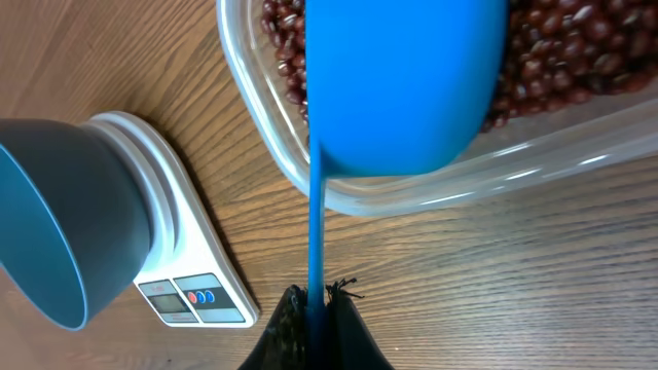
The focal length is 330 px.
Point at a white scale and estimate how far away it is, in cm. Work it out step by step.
Pixel: (188, 283)
Endpoints: (102, 114), (211, 327)
Span in pixels = √((211 − 102)² + (327 − 114)²) = 239 px
Physical span ≈ 21.7 cm
Depth = focal length × physical span / span in pixels = 330 × 21.7 / 239 = 30.0 cm
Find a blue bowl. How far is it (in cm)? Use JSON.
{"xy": [74, 219], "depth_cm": 20.1}
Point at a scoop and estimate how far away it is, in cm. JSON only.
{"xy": [403, 57], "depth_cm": 8.8}
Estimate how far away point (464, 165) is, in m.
0.110
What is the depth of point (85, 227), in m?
0.206
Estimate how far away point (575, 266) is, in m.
0.161
